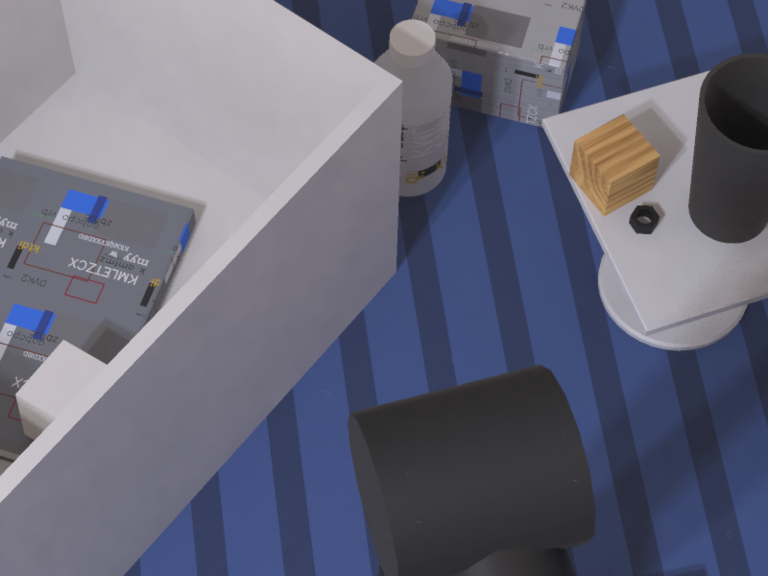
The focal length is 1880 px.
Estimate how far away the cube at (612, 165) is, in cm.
119.2
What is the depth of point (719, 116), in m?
1.15
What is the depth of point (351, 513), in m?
1.22
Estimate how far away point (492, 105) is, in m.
1.37
